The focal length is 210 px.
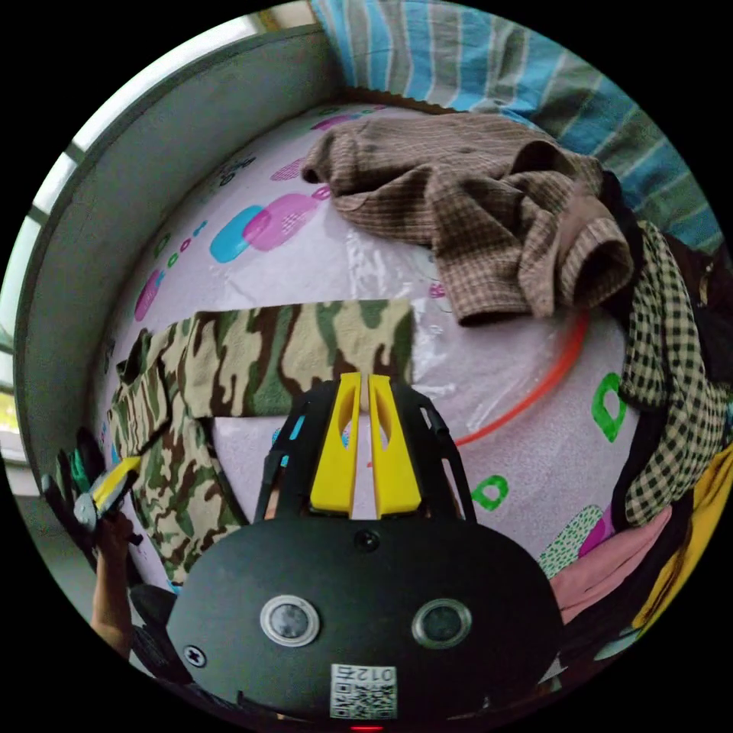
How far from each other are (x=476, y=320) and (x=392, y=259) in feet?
0.397

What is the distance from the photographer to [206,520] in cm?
21.7

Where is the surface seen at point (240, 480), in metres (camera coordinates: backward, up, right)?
(-0.223, -0.139, -0.162)

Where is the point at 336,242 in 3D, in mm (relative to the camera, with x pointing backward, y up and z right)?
(-251, 170, -42)

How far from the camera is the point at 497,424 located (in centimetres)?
18.0

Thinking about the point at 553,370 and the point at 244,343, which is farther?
the point at 244,343

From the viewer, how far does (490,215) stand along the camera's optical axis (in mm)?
160

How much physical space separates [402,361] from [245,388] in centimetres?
18.4

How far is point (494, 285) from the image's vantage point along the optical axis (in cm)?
17.4

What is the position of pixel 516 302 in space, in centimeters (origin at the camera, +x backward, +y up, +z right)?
(-17.9, 6.9, 14.9)

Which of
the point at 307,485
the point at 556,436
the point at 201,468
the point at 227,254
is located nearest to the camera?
the point at 307,485

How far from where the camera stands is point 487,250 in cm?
18.5

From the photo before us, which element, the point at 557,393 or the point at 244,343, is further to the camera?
the point at 244,343

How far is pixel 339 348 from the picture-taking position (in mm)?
222

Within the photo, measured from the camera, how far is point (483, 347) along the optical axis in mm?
204

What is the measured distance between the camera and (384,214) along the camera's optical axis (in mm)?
204

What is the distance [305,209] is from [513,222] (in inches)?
11.66

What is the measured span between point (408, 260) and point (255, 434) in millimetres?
275

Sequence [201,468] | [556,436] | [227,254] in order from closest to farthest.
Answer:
1. [556,436]
2. [201,468]
3. [227,254]

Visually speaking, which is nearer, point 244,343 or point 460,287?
point 460,287

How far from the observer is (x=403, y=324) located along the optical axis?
0.711 ft

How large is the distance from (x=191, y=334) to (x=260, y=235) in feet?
0.615

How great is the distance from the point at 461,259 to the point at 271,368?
24.5 centimetres
